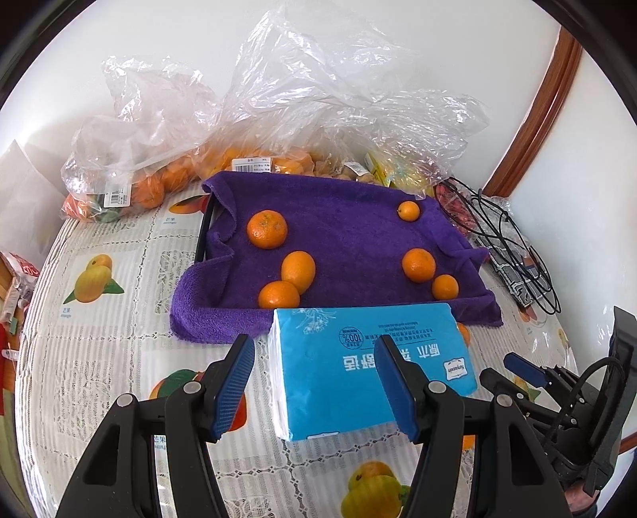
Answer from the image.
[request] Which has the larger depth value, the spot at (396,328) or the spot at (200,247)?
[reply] the spot at (200,247)
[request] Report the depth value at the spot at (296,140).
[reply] about 27.9 cm
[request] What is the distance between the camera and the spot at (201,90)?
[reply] about 15.8 cm
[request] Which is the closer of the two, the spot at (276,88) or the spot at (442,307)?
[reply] the spot at (276,88)
